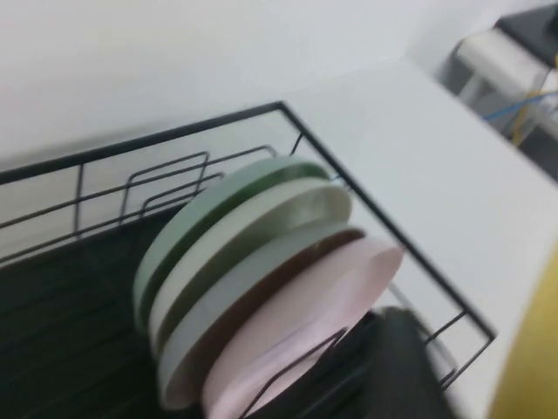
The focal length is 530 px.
Taking the point at <310, 260> as the reference, how far behind it is the white stand at pixel <501, 61> in depth?
[a] 13.0 inches
[b] 24.3 inches
[b]
How far back from the lens is the point at <230, 334>?
[a] 13.9 inches
[b] 21.7 inches
[a]
Estimate the camera's range to the point at <204, 45>.
[a] 38.3 inches
[b] 21.7 inches
[b]
please estimate depth for the point at <444, 72>
[a] 18.8 inches
[b] 8.5 inches
[c] 91.0 inches
[d] 41.4 inches
[d]
Looking at this photo, would you say the point at <533, 375> is nearer to the camera than the point at <23, 117>?
[a] No
[b] Yes
[b]
What depth does the camera see the point at <158, 62> at?
[a] 37.9 inches
[b] 20.8 inches
[c] 126.1 inches
[d] 69.1 inches
[b]
Can you measure the point at <23, 117> to the white stand at pixel <501, 61>?
[a] 16.6 inches
[b] 32.7 inches
[b]
